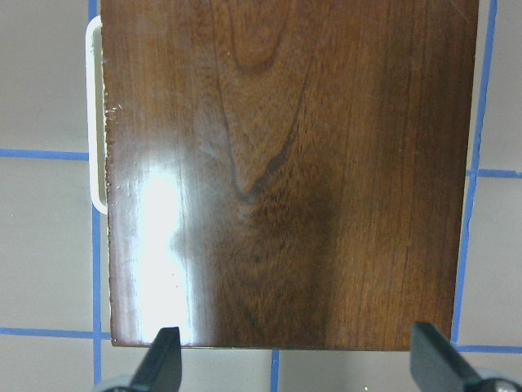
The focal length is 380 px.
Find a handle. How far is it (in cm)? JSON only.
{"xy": [96, 171], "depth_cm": 33.1}
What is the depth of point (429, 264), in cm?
28.7
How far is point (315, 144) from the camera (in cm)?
27.5
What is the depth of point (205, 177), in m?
0.277
